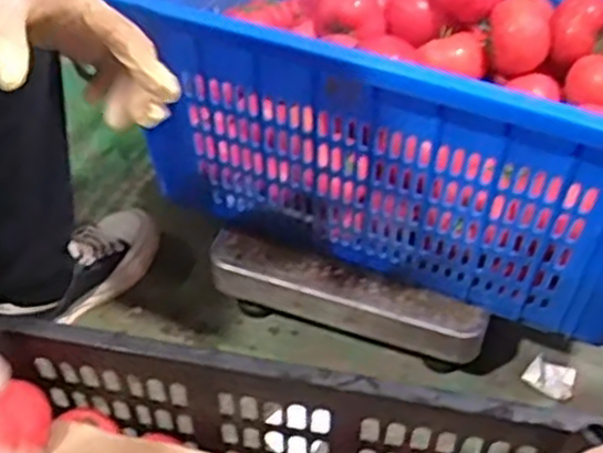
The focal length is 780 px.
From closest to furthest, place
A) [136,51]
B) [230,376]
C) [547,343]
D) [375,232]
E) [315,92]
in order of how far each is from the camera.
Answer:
[136,51]
[230,376]
[315,92]
[375,232]
[547,343]

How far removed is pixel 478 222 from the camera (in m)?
0.721

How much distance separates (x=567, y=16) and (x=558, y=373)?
0.394m

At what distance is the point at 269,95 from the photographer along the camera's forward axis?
2.352 ft

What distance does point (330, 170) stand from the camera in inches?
29.95

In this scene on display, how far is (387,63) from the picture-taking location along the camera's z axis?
0.613 metres

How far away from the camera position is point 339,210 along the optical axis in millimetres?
807

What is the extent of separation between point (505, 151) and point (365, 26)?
11.47 inches

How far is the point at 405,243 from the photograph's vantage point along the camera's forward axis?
0.796 metres

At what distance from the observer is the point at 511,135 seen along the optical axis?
61.8 centimetres

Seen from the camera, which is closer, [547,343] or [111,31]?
[111,31]

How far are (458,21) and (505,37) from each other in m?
0.057

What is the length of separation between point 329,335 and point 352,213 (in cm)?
20.4

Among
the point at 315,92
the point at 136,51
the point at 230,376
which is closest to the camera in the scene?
the point at 136,51

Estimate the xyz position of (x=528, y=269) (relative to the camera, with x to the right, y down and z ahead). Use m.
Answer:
(0.216, 0.041, 0.740)

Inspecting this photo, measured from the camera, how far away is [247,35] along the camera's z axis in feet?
2.149

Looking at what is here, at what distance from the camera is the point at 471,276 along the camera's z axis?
0.782 m

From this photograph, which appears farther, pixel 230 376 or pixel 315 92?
pixel 315 92

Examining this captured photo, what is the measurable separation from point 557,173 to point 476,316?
22.9 centimetres

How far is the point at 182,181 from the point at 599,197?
1.513 feet

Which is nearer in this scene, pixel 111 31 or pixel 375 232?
pixel 111 31

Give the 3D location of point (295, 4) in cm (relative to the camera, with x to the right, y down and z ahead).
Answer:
(-0.7, -30.5, 106.6)

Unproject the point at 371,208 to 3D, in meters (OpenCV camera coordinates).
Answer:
(0.070, -0.018, 0.781)
